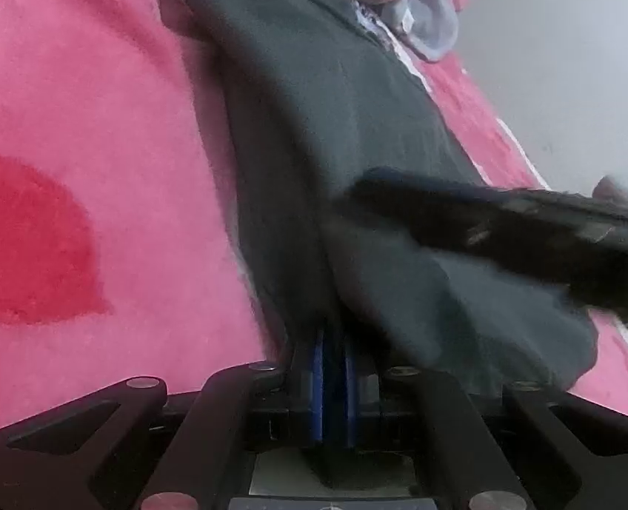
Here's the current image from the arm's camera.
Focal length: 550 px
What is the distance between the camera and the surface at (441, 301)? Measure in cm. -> ~16.1 centimetres.
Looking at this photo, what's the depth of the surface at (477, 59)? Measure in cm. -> ~202.2 centimetres.
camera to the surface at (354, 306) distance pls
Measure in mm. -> ~145 millimetres.
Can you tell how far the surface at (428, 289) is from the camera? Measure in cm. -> ~16.1 centimetres.
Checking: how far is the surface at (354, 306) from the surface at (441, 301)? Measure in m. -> ~0.031 metres.
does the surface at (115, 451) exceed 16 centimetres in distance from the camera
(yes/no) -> No.
